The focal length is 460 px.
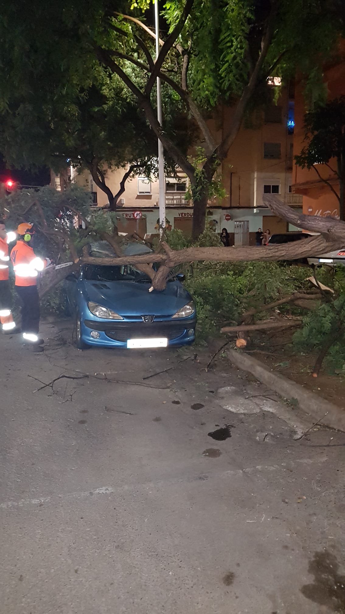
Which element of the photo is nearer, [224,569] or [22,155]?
[224,569]

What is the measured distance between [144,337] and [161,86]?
1271 cm

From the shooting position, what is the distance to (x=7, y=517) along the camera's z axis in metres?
3.11

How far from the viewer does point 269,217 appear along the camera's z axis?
36.1 metres

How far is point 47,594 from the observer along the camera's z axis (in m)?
2.46

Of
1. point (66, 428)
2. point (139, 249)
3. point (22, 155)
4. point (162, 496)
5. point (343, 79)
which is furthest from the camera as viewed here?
point (343, 79)

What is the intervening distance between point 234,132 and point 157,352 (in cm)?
822

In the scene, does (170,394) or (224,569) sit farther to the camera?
(170,394)

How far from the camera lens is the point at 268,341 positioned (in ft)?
23.0

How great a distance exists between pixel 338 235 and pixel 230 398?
215 centimetres

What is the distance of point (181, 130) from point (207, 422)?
725 inches

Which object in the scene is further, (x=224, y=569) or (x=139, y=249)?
(x=139, y=249)

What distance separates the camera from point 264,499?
10.8 ft

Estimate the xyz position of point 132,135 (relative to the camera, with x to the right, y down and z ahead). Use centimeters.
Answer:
(-159, -681, 1841)

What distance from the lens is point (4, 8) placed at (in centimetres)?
861

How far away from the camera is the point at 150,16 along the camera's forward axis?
50.3 ft

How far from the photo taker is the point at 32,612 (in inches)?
92.7

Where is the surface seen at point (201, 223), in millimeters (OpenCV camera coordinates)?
(841, -2428, 13453)

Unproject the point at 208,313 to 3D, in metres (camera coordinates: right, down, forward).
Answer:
(0.59, 0.10, 7.53)

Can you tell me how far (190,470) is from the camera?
3711 mm

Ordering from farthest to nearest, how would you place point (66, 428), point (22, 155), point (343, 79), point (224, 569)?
point (343, 79), point (22, 155), point (66, 428), point (224, 569)

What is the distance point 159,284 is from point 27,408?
261cm

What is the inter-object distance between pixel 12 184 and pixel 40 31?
3.95m
